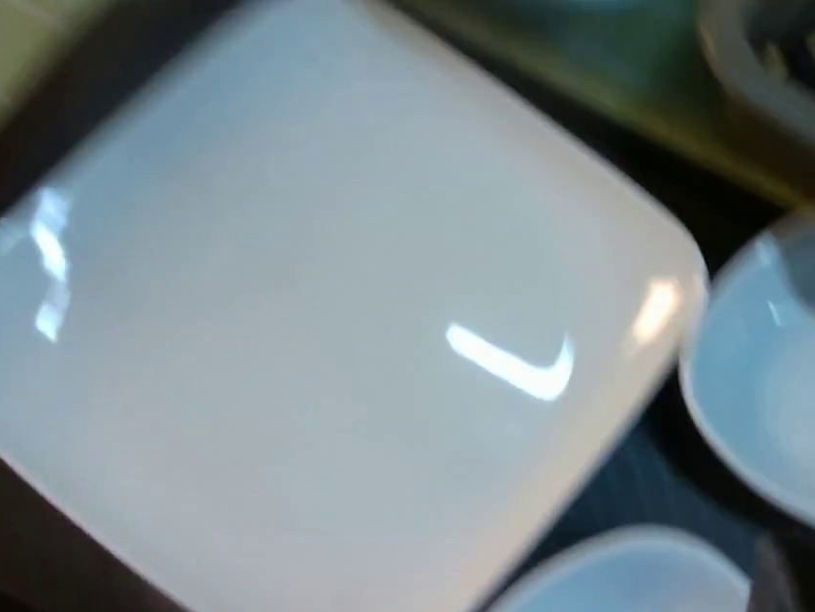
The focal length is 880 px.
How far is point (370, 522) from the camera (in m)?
0.345
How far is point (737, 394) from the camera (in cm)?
36.6
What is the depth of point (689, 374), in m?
0.347
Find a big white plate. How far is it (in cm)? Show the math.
Position in the image: (301, 340)
Edges: (121, 558), (500, 86)
Size in pixels = sqrt((500 - 121)^2 + (558 - 86)^2) = 605 px
Actual size: about 24.9 cm
Depth = focal length * actual size / size in pixels = 880 * 24.9 / 605 = 36.2 cm
